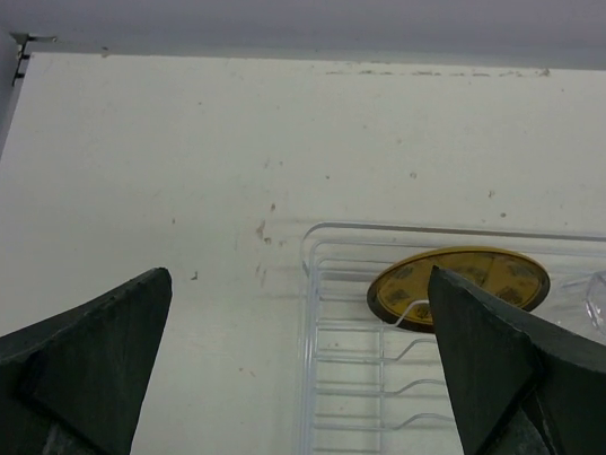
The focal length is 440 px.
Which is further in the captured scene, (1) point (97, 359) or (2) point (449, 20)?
(2) point (449, 20)

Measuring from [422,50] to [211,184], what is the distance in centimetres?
32.2

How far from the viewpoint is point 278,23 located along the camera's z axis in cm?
53.9

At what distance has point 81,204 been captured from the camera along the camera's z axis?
0.48 m

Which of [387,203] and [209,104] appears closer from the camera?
[387,203]

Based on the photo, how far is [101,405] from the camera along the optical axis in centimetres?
10.3

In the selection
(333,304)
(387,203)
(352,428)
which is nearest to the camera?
(352,428)

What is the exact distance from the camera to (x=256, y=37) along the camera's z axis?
564 mm

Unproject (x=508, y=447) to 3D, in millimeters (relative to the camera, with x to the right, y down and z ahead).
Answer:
(45, 48, 93)

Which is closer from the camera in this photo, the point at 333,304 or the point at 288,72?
the point at 333,304

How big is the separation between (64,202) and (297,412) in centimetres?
33.1

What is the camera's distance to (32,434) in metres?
0.08

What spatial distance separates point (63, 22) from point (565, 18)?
61.3 centimetres

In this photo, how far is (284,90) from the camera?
54.0 cm

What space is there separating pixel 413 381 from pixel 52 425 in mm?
384

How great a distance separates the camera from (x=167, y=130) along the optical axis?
51.9 cm

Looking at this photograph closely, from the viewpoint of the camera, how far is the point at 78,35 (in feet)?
1.84

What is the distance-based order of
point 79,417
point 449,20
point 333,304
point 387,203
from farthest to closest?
point 449,20, point 387,203, point 333,304, point 79,417

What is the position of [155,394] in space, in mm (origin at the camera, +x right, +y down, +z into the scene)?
(-138, 156, 415)

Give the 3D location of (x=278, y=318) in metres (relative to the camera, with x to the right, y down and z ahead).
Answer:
(-0.024, 0.091, 0.442)

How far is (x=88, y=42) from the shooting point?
22.36 inches

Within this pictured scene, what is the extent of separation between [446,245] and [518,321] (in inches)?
15.31

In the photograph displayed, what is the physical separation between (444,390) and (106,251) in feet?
1.21
